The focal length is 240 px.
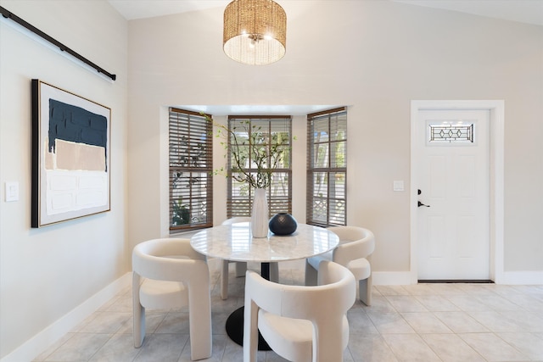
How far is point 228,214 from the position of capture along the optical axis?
3.32 meters

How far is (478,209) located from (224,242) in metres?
3.04

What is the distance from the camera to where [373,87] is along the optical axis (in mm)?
2795

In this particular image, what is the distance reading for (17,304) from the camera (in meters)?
1.59

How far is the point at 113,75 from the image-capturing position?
8.07 feet

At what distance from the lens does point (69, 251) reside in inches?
79.4

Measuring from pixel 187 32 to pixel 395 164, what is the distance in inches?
113

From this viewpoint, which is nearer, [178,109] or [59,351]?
[59,351]

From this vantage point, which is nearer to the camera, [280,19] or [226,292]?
[280,19]

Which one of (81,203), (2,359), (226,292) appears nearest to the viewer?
(2,359)

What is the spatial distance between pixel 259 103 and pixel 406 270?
103 inches

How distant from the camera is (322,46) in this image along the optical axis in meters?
2.80

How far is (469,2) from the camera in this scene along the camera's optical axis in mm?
2596

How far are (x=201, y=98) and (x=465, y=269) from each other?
3.76 meters

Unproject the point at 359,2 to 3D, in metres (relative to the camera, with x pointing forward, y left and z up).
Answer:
(2.78, -1.01, 2.07)

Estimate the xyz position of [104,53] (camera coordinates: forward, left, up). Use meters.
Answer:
(2.43, 1.68, 1.28)

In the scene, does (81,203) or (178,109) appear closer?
(81,203)

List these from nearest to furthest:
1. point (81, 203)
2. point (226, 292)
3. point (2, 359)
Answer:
point (2, 359) < point (81, 203) < point (226, 292)

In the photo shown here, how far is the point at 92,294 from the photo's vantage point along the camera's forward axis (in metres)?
2.26

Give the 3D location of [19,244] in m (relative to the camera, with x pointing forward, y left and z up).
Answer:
(1.61, 1.68, -0.43)

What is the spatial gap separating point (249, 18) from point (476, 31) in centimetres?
282

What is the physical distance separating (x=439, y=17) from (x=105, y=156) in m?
3.95

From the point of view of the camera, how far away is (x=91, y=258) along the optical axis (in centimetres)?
225
